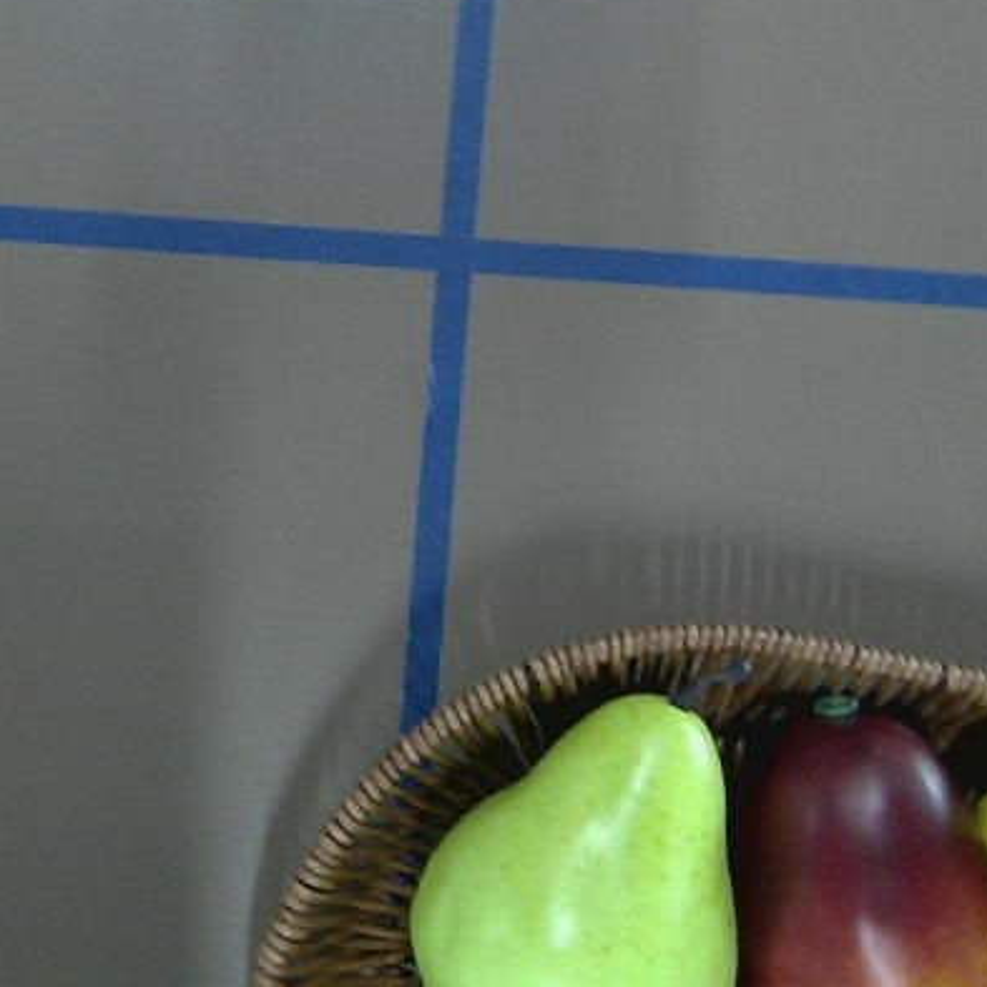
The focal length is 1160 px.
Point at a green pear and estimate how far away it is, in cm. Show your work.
Location: (586, 875)
Endpoints: (443, 840), (724, 840)
Size in pixels = 724 - 443 = 281 px
True size: about 6.6 cm
Depth = focal length * true size / size in pixels = 1160 * 6.6 / 281 = 27.2 cm
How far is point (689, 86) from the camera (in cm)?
33.5
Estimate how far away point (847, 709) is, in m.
0.289
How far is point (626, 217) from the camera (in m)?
0.333
